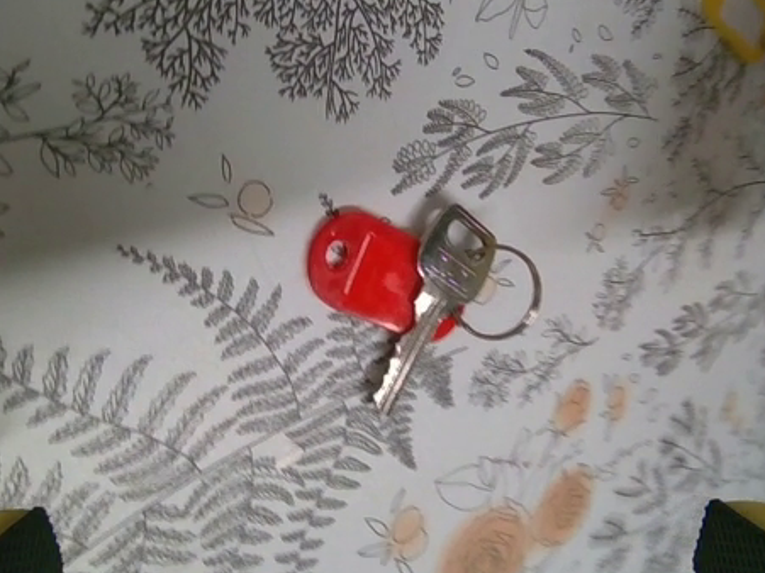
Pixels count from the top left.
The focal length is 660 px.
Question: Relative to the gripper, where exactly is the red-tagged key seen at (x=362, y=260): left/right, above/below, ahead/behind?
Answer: Left 0 cm; up 1 cm; forward 7 cm.

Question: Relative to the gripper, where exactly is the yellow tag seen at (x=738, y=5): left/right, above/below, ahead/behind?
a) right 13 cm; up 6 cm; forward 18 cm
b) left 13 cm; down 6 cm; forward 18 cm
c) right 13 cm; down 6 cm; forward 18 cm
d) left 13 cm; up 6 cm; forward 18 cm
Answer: a

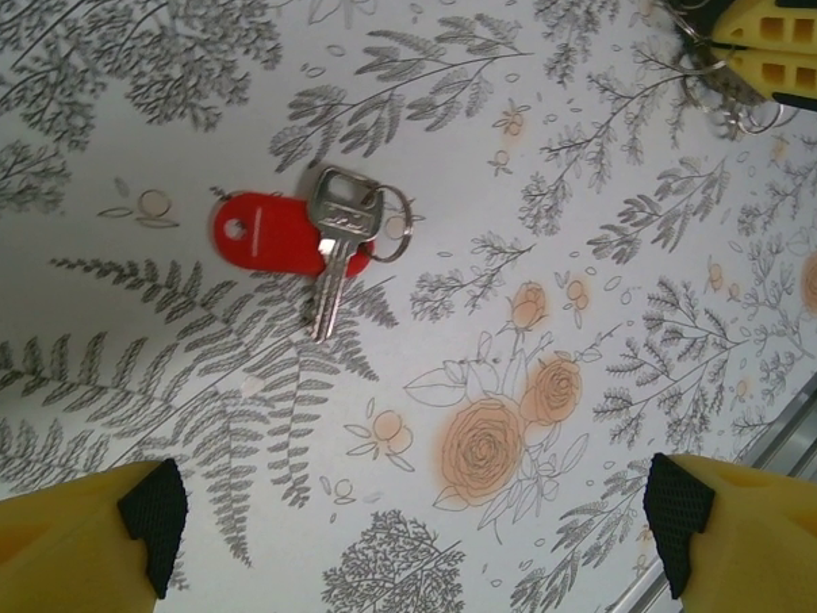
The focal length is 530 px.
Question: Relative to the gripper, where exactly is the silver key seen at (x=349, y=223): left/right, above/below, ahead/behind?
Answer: Left 2 cm; up 2 cm; forward 9 cm.

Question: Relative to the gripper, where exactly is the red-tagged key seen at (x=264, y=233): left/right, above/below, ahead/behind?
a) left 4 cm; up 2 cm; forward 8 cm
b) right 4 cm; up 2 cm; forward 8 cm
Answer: a

